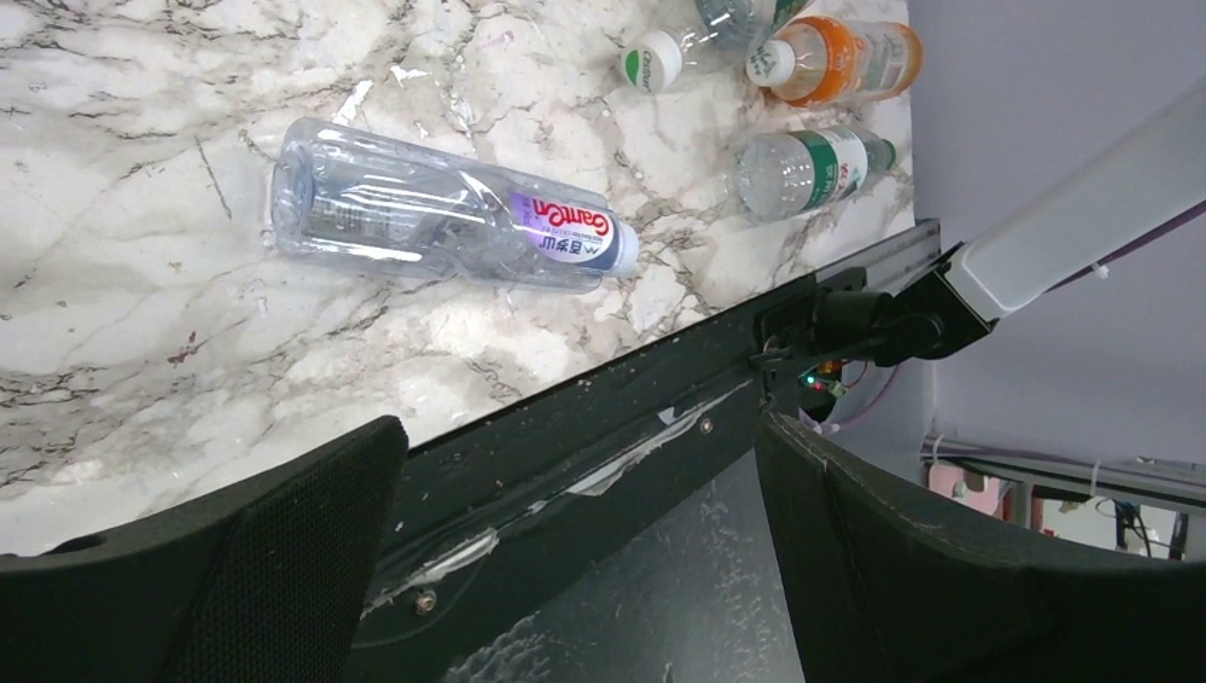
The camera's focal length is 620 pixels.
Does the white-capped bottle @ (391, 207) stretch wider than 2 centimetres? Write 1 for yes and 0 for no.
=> 1
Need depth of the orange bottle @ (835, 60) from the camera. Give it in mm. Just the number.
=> 446
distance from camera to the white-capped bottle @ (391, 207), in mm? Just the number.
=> 239
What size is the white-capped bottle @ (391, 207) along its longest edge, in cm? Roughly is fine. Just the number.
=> 18
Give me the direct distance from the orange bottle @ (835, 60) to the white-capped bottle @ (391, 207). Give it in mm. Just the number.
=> 360
